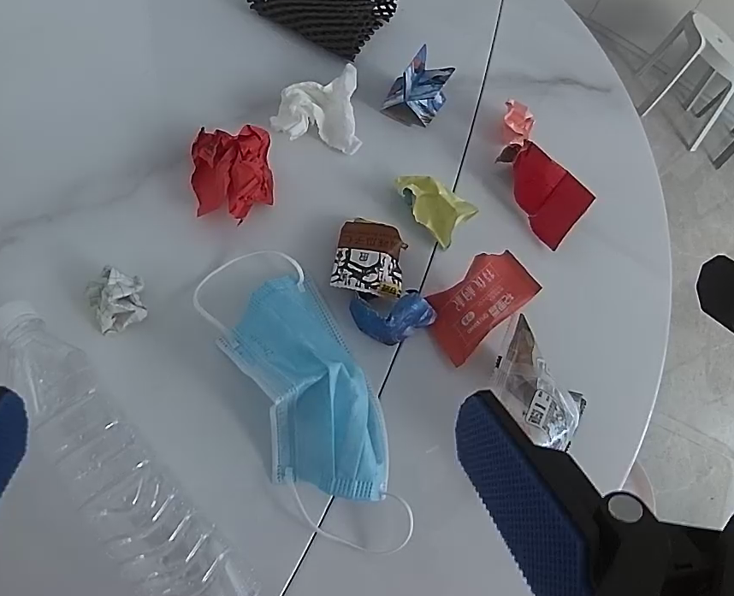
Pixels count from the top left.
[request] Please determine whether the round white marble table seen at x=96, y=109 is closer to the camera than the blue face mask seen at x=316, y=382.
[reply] no
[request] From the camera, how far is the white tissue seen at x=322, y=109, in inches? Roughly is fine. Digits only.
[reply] 16
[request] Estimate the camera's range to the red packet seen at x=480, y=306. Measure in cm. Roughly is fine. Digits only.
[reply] 35
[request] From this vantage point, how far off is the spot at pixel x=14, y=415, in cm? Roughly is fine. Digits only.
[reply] 9
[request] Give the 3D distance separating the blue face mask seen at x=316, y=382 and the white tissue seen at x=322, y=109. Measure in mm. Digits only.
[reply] 226
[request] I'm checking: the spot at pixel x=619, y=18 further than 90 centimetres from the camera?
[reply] yes
